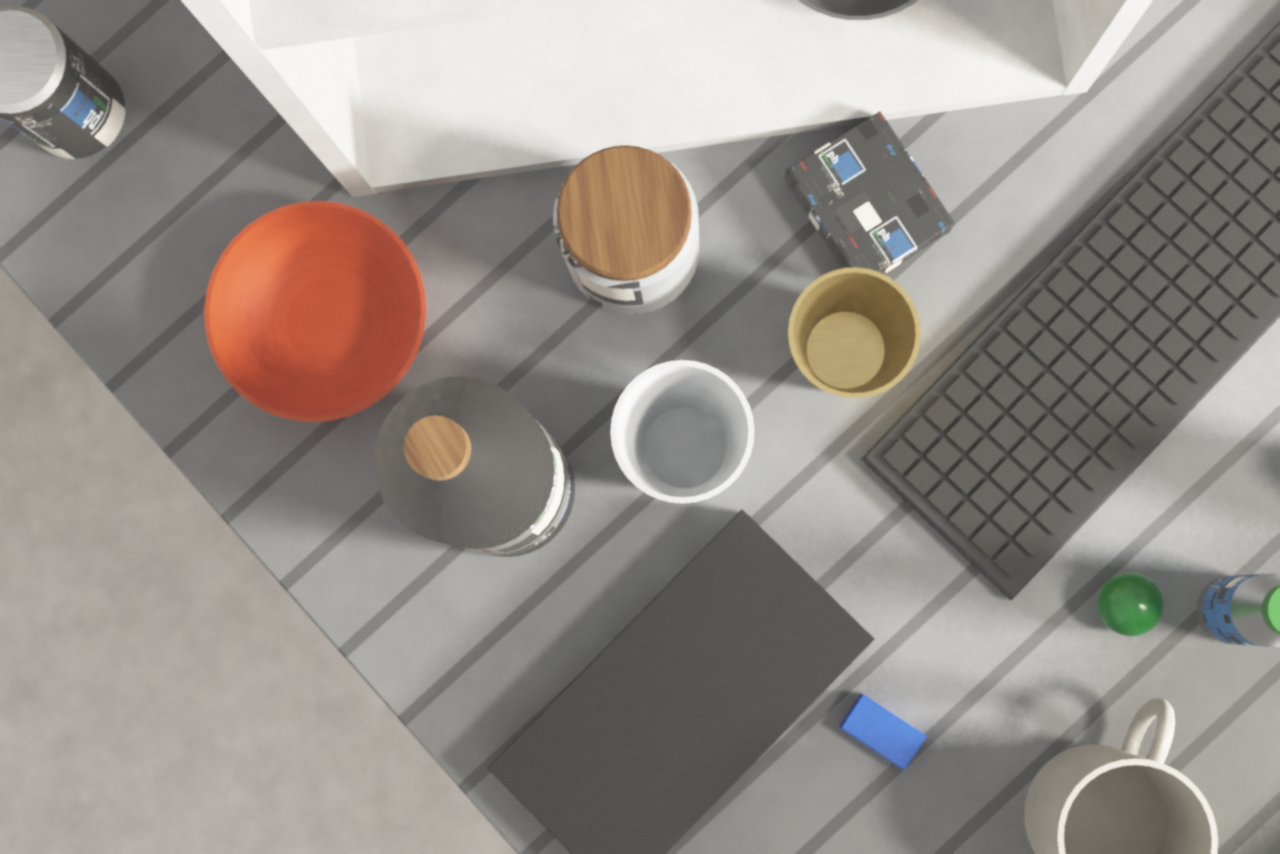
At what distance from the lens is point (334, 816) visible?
204.9 centimetres

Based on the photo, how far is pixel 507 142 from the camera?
3.918 feet

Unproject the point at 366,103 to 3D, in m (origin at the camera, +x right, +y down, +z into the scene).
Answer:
(-0.179, -0.212, 1.200)

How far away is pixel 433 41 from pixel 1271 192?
54.9 cm

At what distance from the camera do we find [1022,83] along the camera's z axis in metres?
1.185

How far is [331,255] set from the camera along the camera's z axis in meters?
1.198

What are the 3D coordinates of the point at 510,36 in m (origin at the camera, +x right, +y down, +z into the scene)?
(-0.085, -0.256, 1.201)

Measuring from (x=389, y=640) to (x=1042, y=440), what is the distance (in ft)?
1.429

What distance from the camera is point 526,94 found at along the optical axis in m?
1.197

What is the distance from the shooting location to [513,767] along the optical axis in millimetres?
1135

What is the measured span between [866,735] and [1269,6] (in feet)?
1.779

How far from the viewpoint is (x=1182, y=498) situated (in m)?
1.170

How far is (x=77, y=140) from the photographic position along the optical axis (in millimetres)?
1180

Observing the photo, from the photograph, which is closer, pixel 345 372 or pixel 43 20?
pixel 43 20

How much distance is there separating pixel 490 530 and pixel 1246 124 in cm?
57.4

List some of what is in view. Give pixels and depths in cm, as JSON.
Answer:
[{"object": "box", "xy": [682, 699], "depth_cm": 113.5}, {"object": "keyboard", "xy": [1104, 341], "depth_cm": 116.8}]

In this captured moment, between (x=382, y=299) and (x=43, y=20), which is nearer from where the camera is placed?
(x=43, y=20)
